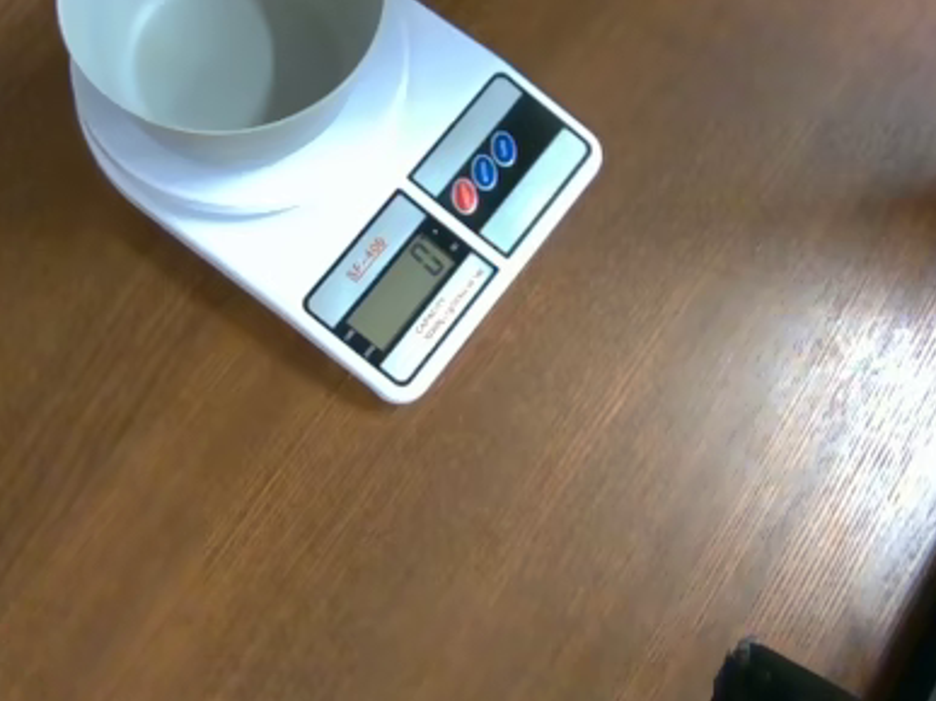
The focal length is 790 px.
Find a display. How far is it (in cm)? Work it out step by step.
Pixel: (419, 271)
Edges: (364, 338), (438, 248)
Span in pixels = sqrt((438 - 364)^2 + (338 - 248)^2) = 117 px
Physical span: about 5.0 cm
Distance = focal length * physical span / span in pixels = 790 * 5.0 / 117 = 33.8 cm
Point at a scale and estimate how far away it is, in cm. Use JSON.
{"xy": [376, 233], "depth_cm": 33.2}
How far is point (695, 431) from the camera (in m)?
0.339
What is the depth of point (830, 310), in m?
0.352
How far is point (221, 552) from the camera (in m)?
0.324
